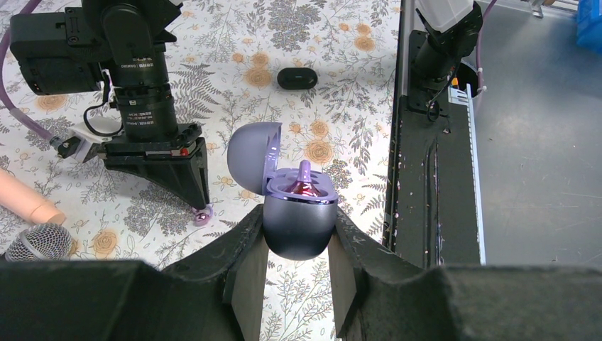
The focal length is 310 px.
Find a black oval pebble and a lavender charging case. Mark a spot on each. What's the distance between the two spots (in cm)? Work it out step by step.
Black oval pebble: at (297, 78), depth: about 49.7 cm
Lavender charging case: at (299, 216), depth: about 10.3 cm
Difference across the image: about 16.9 cm
Depth difference = 49.7 - 10.3 = 39.4 cm
Straight-line distance = sqrt(difference across the image^2 + depth difference^2) = sqrt(16.9^2 + 39.4^2) = 42.9 cm
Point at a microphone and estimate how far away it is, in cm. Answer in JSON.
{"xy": [42, 243], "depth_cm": 32.8}
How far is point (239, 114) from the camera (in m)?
0.481
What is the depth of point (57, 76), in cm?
28.1
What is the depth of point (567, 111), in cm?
55.4
